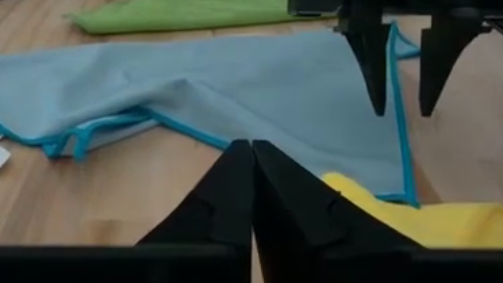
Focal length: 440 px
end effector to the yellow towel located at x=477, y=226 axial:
0.12 metres
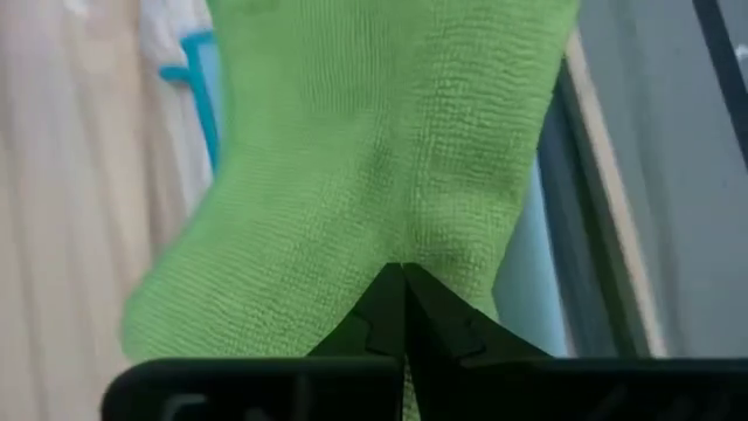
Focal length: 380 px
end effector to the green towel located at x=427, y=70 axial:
0.02 metres
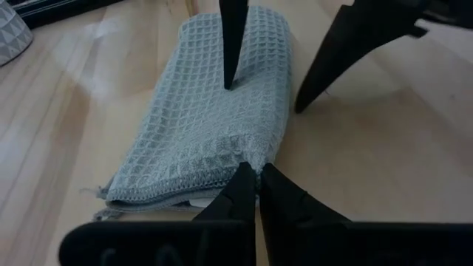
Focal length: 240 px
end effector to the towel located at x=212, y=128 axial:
0.04 metres
